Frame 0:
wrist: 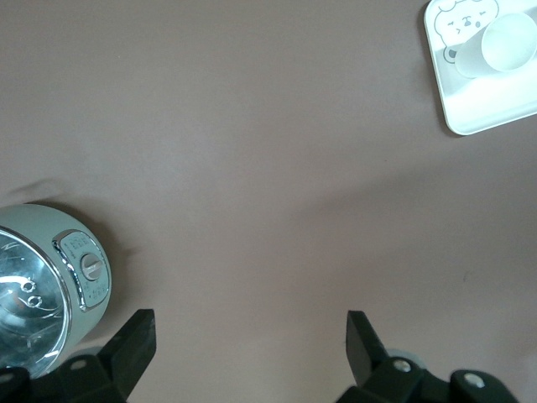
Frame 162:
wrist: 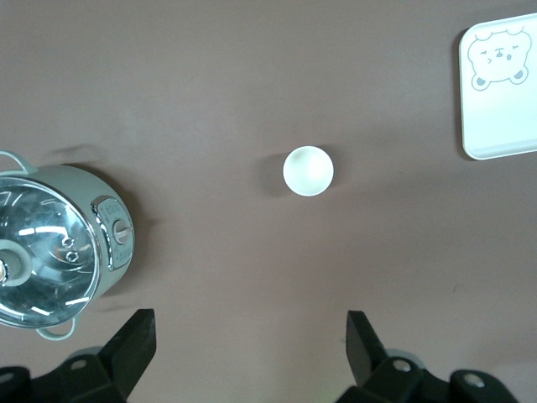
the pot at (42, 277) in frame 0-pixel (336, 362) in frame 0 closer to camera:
the pot at (42, 277) in frame 0
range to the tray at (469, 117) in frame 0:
531 mm
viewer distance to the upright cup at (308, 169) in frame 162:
522 mm
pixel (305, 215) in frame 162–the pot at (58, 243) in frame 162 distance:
424 mm
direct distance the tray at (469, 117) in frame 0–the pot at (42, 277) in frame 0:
715 mm
